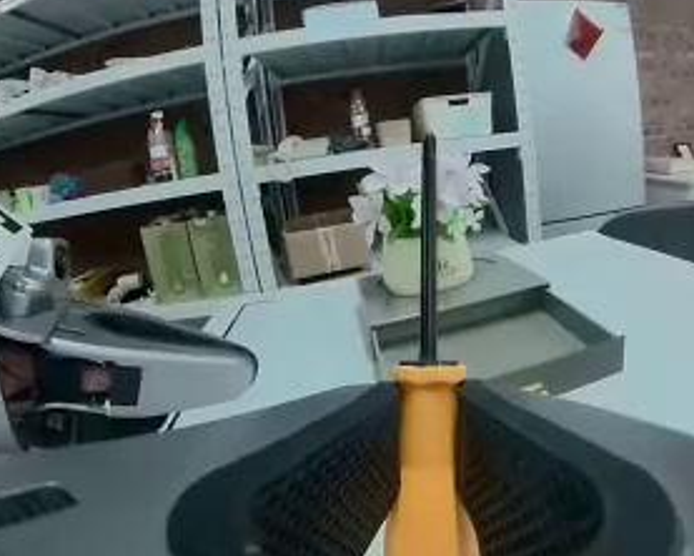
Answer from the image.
The handle at <429, 509> is at a depth of 4.4 inches.
From the viewpoint of this photo, pixel <412, 442> is 4.5 inches away.
Of pixel <181, 251> and the thin black shaft at <429, 311>, the one nearer the lens is the thin black shaft at <429, 311>.
The photo places pixel <477, 23> at a depth of 38.9 inches.
The estimated depth of pixel <439, 524> from the camera is 4.4 inches.
The camera is separated from pixel <600, 81> by 42.3 inches.
Pixel <477, 502> is at a depth of 4.1 inches.
